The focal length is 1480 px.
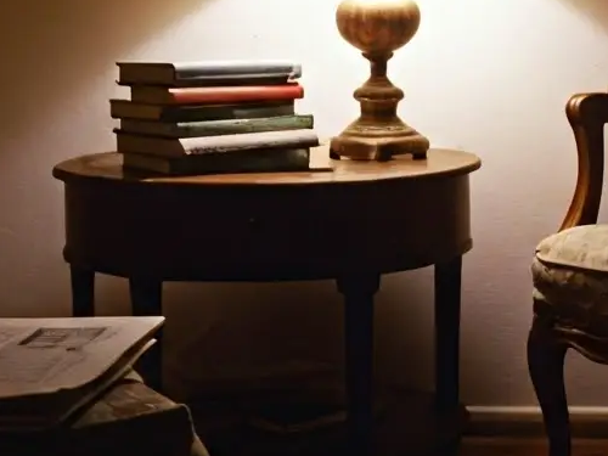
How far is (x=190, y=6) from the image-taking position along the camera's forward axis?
2585 mm

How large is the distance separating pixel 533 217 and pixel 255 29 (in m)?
0.58

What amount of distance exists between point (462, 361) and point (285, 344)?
12.5 inches

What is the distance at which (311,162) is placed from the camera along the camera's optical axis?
226cm

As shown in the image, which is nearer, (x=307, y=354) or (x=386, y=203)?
(x=386, y=203)

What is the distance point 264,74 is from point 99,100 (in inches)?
23.0

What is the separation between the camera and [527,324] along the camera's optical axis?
8.49 ft

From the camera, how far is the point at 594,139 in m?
2.19

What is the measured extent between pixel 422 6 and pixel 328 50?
0.18m

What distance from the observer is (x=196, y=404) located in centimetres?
249

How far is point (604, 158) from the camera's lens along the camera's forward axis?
2.51 meters

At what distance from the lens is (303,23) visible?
2568mm

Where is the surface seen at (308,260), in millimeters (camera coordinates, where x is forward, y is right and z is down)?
(2024, 6, 44)

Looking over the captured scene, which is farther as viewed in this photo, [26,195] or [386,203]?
[26,195]

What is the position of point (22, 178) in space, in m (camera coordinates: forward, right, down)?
(2.68, -0.50, -0.09)

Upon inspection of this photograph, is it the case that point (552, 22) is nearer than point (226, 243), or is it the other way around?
point (226, 243)

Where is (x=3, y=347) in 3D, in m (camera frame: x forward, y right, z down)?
(1.12, -0.22, 0.09)

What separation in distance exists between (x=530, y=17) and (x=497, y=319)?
20.8 inches

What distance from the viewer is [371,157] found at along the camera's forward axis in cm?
227

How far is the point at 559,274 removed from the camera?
2.05m

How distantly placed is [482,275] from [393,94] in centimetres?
44
